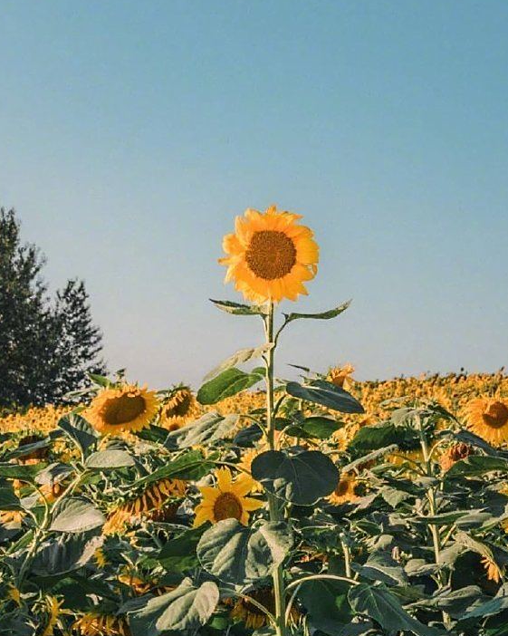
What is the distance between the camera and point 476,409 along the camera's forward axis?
161 inches

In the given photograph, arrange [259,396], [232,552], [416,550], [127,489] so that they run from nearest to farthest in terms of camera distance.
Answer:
[232,552] < [127,489] < [416,550] < [259,396]

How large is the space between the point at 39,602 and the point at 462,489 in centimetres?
154

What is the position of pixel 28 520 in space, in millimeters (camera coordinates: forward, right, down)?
(2993, -665, 596)

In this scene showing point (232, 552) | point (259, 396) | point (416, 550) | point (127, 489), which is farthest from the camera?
point (259, 396)

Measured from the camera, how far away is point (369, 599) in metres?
2.13

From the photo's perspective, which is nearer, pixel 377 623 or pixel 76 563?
pixel 76 563

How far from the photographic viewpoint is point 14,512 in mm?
3072

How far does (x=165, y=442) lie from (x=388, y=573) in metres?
0.64

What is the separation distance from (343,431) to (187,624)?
2.05 meters

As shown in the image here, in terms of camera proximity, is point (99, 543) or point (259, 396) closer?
point (99, 543)

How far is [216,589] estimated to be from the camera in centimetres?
222

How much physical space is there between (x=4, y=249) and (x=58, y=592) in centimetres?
3077

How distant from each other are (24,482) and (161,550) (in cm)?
118

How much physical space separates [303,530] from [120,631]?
25.2 inches

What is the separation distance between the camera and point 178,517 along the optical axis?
313cm

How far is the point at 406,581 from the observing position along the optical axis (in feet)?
8.22

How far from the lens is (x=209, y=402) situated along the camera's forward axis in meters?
2.31

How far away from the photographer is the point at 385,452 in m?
2.95

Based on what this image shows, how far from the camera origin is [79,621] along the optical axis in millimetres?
2714

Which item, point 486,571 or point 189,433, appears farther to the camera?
point 486,571

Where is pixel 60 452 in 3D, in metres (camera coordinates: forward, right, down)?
(3.93, -0.75, 0.52)

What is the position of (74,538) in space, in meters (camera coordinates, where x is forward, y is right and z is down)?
(2.39, -0.42, 0.52)
